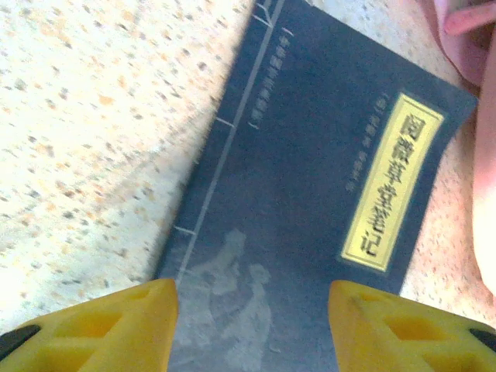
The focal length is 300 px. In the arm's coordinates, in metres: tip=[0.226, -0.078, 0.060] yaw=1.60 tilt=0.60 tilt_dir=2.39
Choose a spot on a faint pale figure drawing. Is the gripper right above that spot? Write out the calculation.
Faint pale figure drawing: pixel (232, 294)
Spot straight below the gripper: (210, 258)
Gap right in the picture ≈ 0.010 m
Gap up in the picture ≈ -0.018 m
Picture right, in the arm's axes = (cos(yaw), sin(yaw)) = (cos(1.60), sin(1.60)) = (-0.029, 1.000)
Picture up, in the arm's axes = (-sin(yaw), cos(yaw)) = (-1.000, -0.029)
Move = gap right · picture right + gap up · picture up = 0.010 · (-0.029, 1.000) + (-0.018) · (-1.000, -0.029) = (0.018, 0.011) m
Goal = tip + move = (0.226, -0.078) + (0.018, 0.011) = (0.244, -0.067) m
Length of the move = √(0.018² + 0.011²) = 0.021 m
Lined up (within 0.02 m)? 0.021 ≥ 0.02, so no
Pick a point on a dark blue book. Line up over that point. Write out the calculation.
Dark blue book: pixel (310, 194)
Spot straight below the gripper: (210, 258)
Gap right in the picture ≈ 0.051 m
Gap up in the picture ≈ 0.028 m
Picture right, in the arm's axes = (cos(yaw), sin(yaw)) = (cos(1.60), sin(1.60)) = (-0.029, 1.000)
Picture up, in the arm's axes = (-sin(yaw), cos(yaw)) = (-1.000, -0.029)
Move = gap right · picture right + gap up · picture up = 0.051 · (-0.029, 1.000) + 0.028 · (-1.000, -0.029) = (-0.029, 0.050) m
Goal = tip + move = (0.226, -0.078) + (-0.029, 0.050) = (0.197, -0.028) m
Length of the move = √((-0.029)² + 0.050²) = 0.058 m
Lined up before the move (within 0.02 m)? 0.058 ≥ 0.02, so no
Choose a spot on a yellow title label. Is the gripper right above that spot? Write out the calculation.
Yellow title label: pixel (394, 182)
Spot straight below the gripper: (210, 258)
Gap right in the picture ≈ 0.102 m
Gap up in the picture ≈ 0.032 m
Picture right, in the arm's axes = (cos(yaw), sin(yaw)) = (cos(1.60), sin(1.60)) = (-0.029, 1.000)
Picture up, in the arm's axes = (-sin(yaw), cos(yaw)) = (-1.000, -0.029)
Move = gap right · picture right + gap up · picture up = 0.102 · (-0.029, 1.000) + 0.032 · (-1.000, -0.029) = (-0.035, 0.101) m
Goal = tip + move = (0.226, -0.078) + (-0.035, 0.101) = (0.191, 0.023) m
Length of the move = √((-0.035)² + 0.101²) = 0.107 m
Lined up (within 0.02 m)? 0.107 ≥ 0.02, so no
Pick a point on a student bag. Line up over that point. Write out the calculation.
Student bag: pixel (473, 46)
Spot straight below the gripper: (210, 258)
Gap right in the picture ≈ 0.178 m
Gap up in the picture ≈ 0.119 m
Picture right, in the arm's axes = (cos(yaw), sin(yaw)) = (cos(1.60), sin(1.60)) = (-0.029, 1.000)
Picture up, in the arm's axes = (-sin(yaw), cos(yaw)) = (-1.000, -0.029)
Move = gap right · picture right + gap up · picture up = 0.178 · (-0.029, 1.000) + 0.119 · (-1.000, -0.029) = (-0.124, 0.175) m
Goal = tip + move = (0.226, -0.078) + (-0.124, 0.175) = (0.102, 0.097) m
Length of the move = √((-0.124)² + 0.175²) = 0.214 m
Lined up before the move (within 0.02 m)? 0.214 ≥ 0.02, so no
